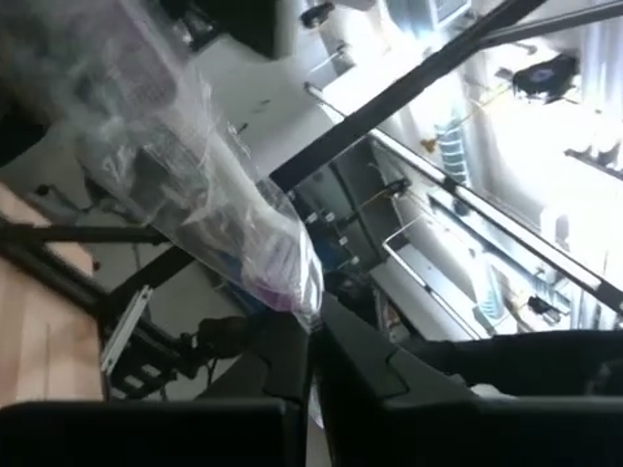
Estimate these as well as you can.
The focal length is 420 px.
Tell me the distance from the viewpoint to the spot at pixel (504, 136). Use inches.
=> The camera sees the spot at pixel (504, 136) at a depth of 132.6 in.
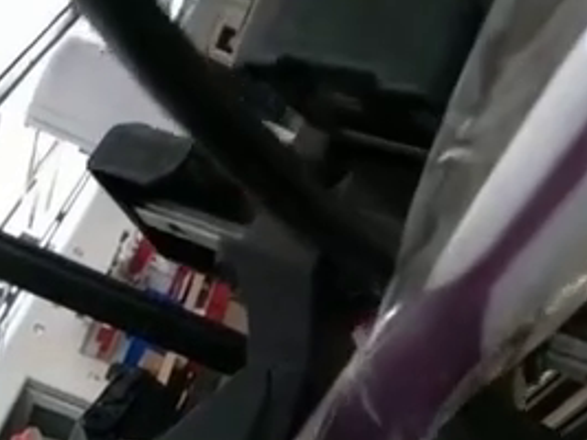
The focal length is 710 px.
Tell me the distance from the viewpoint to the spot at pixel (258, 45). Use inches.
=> The camera sees the spot at pixel (258, 45) at a depth of 5.2 in.
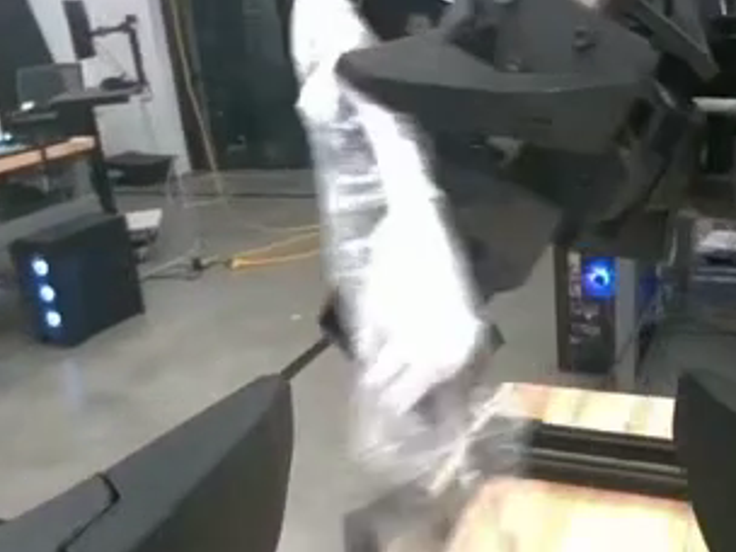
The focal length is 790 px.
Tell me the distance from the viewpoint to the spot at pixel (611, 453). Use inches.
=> The camera sees the spot at pixel (611, 453) at a depth of 30.2 in.
